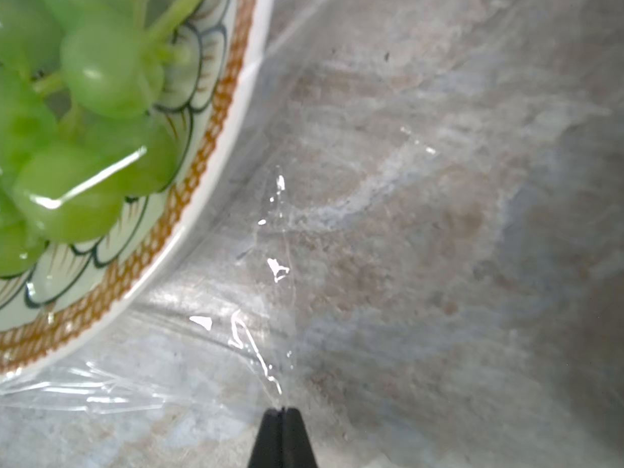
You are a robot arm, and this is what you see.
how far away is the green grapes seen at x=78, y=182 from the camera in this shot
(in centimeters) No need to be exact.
The green grapes seen at x=78, y=182 is at a depth of 7 centimeters.
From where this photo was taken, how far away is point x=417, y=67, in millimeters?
Point x=417, y=67 is at a depth of 101 millimeters.
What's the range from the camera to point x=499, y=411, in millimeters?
From where the picture was taken, point x=499, y=411 is about 112 millimeters away.
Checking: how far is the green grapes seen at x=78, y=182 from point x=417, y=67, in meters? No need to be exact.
A string stretched from the green grapes seen at x=78, y=182 to point x=417, y=67 would measure 0.09 meters.
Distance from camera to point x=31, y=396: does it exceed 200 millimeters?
No.
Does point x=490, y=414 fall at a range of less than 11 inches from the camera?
Yes.
